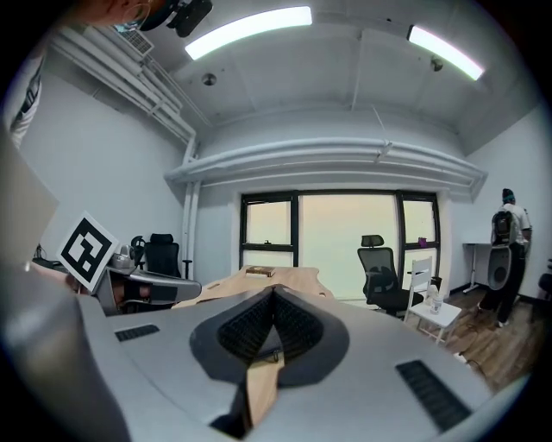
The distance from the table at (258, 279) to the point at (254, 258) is 3.7 feet.
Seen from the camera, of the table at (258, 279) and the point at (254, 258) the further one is the point at (254, 258).
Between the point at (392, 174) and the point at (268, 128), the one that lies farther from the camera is the point at (268, 128).
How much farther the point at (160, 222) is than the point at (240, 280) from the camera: 2.4 feet.
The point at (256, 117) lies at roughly 5.8 feet from the camera.
